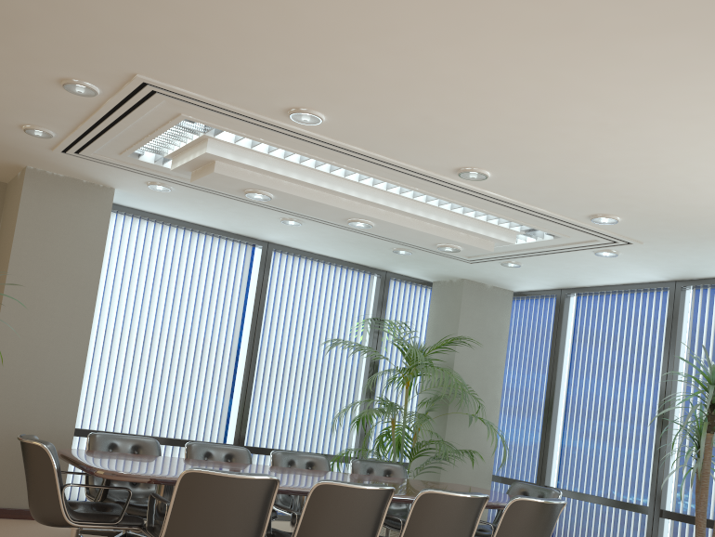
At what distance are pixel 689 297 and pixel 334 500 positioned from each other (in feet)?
15.9

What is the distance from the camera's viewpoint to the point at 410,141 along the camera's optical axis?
5257mm

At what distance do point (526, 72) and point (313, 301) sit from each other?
579 centimetres

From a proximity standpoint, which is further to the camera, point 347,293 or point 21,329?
point 347,293

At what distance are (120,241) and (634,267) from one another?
5114mm

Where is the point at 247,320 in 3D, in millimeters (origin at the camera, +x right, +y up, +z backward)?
(-1221, -573, -9025)

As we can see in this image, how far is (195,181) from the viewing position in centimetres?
620

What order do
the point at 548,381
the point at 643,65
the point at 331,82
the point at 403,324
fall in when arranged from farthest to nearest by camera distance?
1. the point at 403,324
2. the point at 548,381
3. the point at 331,82
4. the point at 643,65

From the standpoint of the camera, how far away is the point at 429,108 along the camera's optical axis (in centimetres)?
467

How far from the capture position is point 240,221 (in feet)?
27.1

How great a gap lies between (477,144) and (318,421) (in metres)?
5.11

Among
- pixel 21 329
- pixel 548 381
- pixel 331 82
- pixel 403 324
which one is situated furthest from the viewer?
pixel 403 324

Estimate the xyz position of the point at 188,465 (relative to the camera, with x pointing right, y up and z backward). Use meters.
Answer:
(-1.24, -1.45, -5.92)

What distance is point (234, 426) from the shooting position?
28.7 ft

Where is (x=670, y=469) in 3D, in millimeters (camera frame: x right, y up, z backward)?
(3065, -1970, -7998)

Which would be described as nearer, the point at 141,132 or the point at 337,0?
the point at 337,0

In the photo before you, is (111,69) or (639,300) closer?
(111,69)

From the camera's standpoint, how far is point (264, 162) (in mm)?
5949

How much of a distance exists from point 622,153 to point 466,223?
2088 mm

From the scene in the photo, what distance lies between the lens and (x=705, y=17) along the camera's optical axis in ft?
11.1

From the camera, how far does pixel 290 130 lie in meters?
5.32

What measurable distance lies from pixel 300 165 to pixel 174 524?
8.91 ft

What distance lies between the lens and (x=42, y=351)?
23.3 ft
